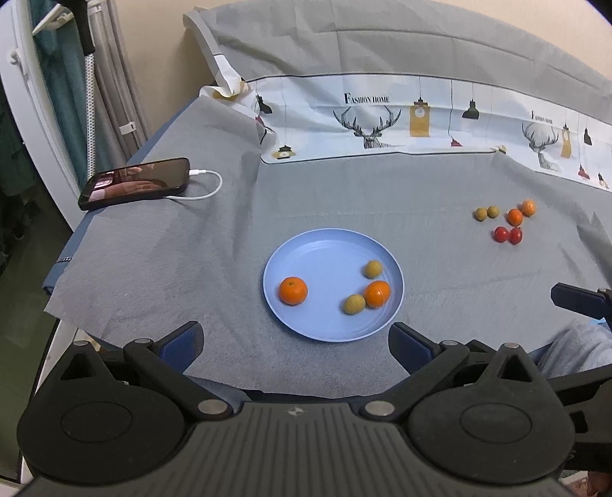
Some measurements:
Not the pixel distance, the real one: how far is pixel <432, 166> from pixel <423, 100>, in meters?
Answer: approx 0.217 m
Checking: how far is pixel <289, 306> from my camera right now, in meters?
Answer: Maybe 0.390 m.
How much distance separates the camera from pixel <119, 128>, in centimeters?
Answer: 69.2 cm from the camera.
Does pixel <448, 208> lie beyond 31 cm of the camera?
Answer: Yep.
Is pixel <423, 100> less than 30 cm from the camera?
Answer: Nope.
